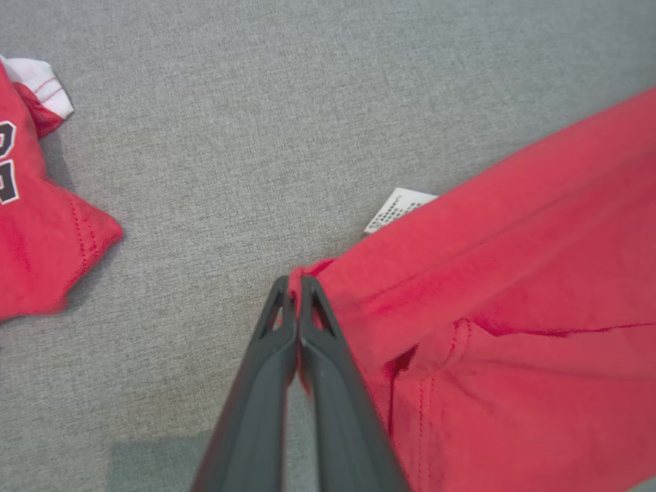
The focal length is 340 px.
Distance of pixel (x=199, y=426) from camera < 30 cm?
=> yes
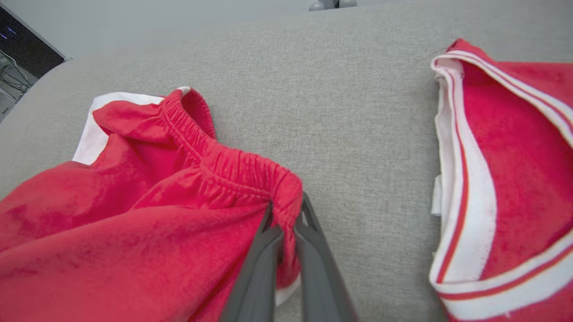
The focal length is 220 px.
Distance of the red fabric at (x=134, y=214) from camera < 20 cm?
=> yes
